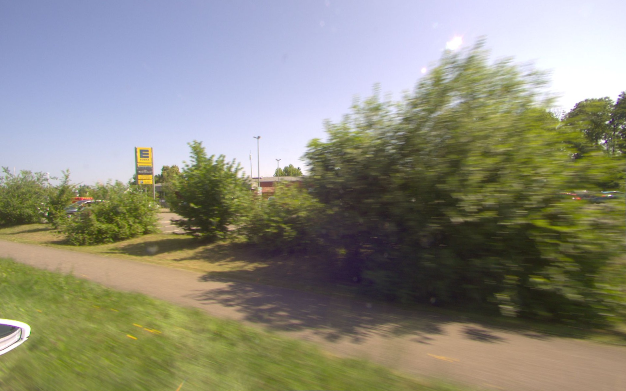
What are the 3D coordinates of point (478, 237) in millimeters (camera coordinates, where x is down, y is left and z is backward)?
(495, -2332, -4535)

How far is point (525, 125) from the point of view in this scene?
6.12m

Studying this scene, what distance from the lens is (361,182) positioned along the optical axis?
22.6ft

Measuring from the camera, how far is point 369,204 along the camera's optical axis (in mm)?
5914

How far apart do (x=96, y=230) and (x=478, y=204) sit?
14.5 meters

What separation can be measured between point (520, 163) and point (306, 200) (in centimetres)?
555

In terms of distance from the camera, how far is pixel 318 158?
7334 millimetres

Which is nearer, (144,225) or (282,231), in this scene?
(282,231)

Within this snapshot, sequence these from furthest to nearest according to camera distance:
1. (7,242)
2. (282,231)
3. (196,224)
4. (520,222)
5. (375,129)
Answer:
(7,242), (196,224), (282,231), (375,129), (520,222)

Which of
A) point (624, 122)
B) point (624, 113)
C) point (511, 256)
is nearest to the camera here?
point (511, 256)

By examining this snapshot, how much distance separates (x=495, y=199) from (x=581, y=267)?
176 centimetres

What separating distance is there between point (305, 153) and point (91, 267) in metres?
6.10

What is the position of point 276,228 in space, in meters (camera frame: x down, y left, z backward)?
(0.74, 1.07, -9.23)

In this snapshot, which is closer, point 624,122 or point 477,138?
point 477,138

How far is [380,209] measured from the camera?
19.1 ft

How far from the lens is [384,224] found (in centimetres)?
568

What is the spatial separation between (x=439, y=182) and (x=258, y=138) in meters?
33.4

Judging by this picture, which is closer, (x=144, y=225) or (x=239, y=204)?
(x=239, y=204)

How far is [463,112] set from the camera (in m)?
4.77

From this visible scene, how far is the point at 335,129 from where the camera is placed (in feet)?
24.8

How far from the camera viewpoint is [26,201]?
22.3 metres

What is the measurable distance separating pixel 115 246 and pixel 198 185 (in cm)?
444

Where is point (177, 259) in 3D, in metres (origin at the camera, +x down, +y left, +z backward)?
(1.70, 4.11, -9.71)
